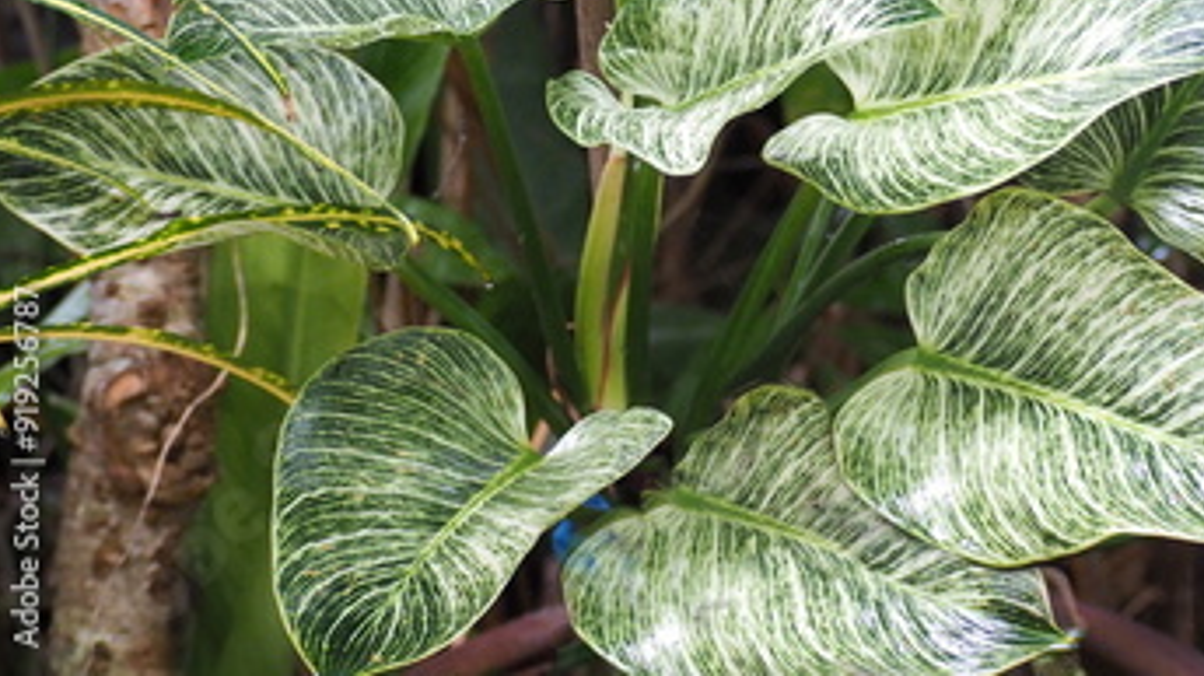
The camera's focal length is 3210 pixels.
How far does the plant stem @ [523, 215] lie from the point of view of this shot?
Approx. 1213 mm.
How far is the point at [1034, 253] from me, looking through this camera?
Approx. 1127 mm.
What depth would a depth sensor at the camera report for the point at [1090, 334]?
Approx. 1104 mm.
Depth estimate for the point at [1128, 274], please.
Approx. 1102 mm.
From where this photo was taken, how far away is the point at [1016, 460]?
Approx. 1083 mm.
